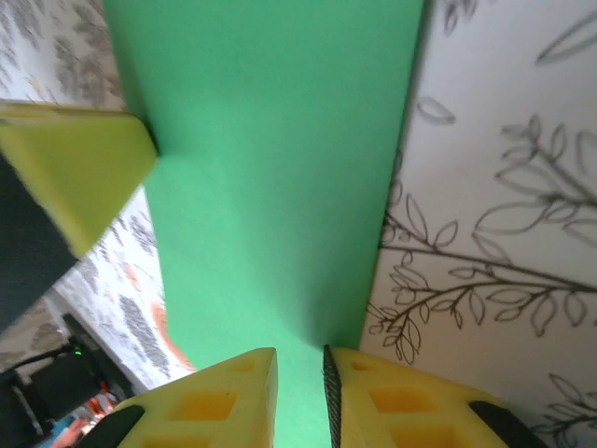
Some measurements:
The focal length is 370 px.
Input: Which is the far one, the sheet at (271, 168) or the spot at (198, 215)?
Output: the spot at (198, 215)
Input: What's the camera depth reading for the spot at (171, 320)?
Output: 6.8 inches
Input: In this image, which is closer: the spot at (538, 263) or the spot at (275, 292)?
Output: the spot at (538, 263)
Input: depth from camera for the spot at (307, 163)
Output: 2.8 inches
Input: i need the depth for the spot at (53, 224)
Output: 3.3 inches
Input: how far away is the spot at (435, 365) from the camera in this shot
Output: 2.8 inches
